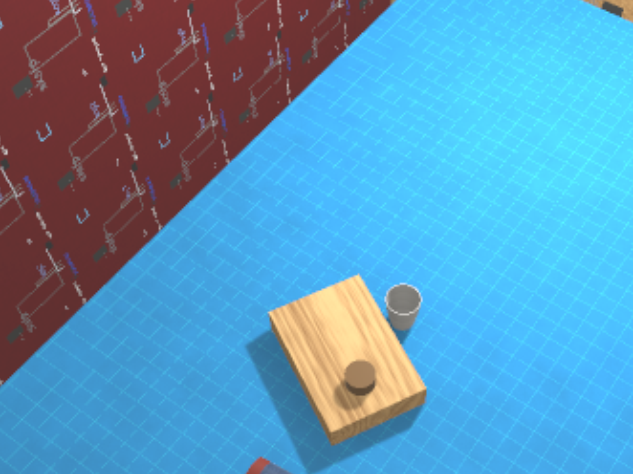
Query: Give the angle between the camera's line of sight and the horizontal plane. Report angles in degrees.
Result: roughly 54 deg
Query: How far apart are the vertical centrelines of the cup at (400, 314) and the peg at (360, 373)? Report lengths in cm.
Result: roughly 13 cm
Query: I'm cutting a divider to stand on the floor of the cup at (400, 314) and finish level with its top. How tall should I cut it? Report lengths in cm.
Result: roughly 5 cm
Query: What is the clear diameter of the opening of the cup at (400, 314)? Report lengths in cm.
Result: roughly 5 cm
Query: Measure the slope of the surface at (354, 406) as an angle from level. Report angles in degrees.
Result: roughly 1 deg
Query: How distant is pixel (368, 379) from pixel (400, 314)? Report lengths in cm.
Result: roughly 11 cm
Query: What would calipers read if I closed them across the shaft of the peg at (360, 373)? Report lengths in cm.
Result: roughly 4 cm
